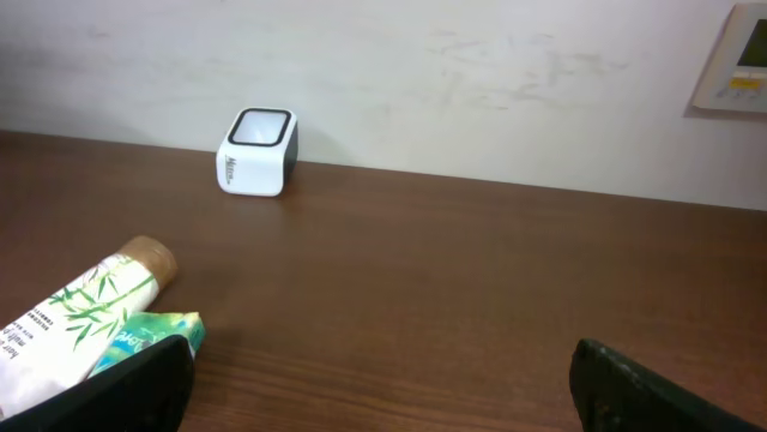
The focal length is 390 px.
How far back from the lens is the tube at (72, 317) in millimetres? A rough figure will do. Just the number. 259
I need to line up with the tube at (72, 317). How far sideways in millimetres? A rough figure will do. left by 207
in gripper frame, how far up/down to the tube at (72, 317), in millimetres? down by 99
